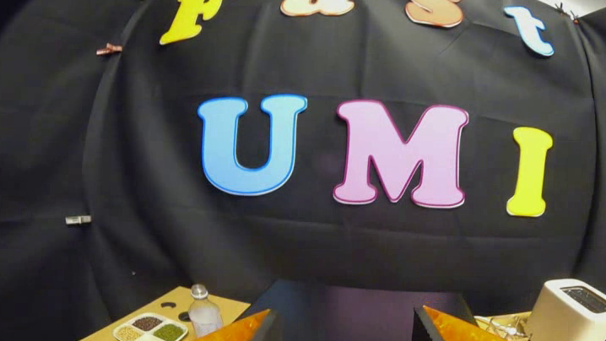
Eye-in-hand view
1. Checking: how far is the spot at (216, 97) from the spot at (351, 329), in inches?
About 29.8in apart.
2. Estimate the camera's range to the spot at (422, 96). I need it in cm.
Roughly 67.3cm from the viewpoint.
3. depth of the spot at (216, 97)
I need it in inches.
30.6in or so.
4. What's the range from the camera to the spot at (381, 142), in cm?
Somewhere near 68.9cm.
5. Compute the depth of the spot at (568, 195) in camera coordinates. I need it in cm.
About 56.9cm.
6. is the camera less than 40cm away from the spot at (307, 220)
No.
